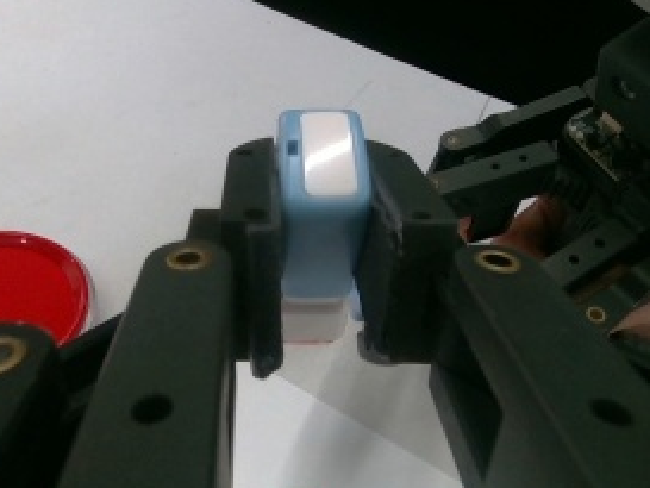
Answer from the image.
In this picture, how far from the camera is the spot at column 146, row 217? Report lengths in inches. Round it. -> 10
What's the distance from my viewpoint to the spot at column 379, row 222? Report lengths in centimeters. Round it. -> 9
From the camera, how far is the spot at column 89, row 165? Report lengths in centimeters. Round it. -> 27
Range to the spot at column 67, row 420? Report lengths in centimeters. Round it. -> 6
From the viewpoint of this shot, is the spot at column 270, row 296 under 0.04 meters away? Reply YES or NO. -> NO
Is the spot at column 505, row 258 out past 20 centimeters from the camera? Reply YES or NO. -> NO
